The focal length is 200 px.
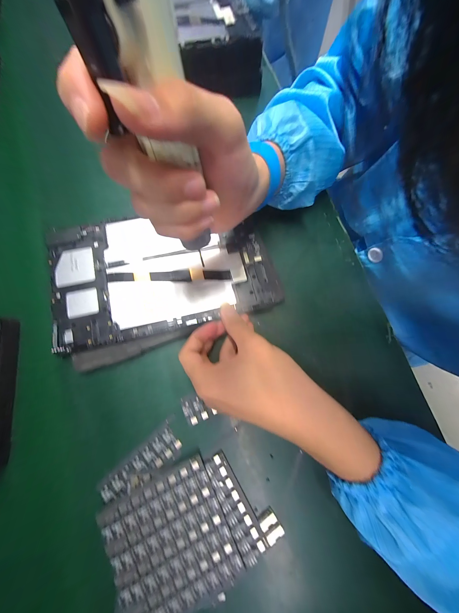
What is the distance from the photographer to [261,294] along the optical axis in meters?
0.236

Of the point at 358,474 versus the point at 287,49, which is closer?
the point at 358,474

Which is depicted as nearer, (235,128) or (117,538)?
(235,128)

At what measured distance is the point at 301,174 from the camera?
8.46 inches

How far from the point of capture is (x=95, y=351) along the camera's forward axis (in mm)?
216

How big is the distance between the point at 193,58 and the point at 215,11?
103 mm

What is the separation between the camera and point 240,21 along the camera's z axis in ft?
0.929

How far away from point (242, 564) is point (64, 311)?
308mm

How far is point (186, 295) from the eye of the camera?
9.26 inches

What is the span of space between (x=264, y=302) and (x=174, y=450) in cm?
18.6

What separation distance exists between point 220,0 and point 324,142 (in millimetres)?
298

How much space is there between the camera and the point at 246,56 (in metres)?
0.287

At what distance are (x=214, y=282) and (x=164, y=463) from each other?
200 millimetres

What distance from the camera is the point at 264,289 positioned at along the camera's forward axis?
0.239 meters

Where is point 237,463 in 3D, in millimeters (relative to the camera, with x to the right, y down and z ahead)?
(9, 167, 211)

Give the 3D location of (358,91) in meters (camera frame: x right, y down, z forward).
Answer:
(0.140, -0.233, 0.216)

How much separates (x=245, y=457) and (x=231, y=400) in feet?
0.330

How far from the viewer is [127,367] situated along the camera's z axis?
227mm

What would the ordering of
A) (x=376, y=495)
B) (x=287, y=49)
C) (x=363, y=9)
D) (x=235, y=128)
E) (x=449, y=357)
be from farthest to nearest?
(x=287, y=49) > (x=449, y=357) > (x=363, y=9) > (x=376, y=495) > (x=235, y=128)

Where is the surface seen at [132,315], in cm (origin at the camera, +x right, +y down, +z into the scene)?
(-11.0, 1.0, 22.4)

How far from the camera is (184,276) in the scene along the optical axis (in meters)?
0.239

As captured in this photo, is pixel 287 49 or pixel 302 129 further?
pixel 287 49

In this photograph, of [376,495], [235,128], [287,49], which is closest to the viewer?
[235,128]
